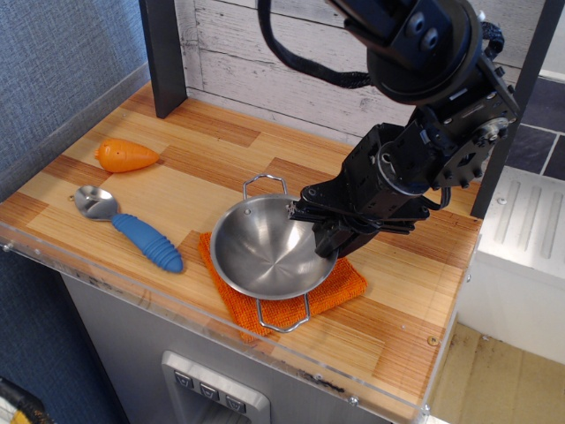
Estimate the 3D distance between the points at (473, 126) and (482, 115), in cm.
0.9
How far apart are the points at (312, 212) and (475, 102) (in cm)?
14.9
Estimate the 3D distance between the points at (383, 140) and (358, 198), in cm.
4.3
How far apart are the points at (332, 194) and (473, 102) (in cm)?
13.1
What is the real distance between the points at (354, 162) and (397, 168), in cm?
4.7
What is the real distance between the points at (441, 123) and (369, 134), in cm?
10.1
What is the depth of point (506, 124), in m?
0.282
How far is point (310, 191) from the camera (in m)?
0.358
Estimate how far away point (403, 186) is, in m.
0.330
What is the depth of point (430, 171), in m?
0.322
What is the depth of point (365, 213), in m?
0.366
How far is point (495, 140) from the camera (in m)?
0.290
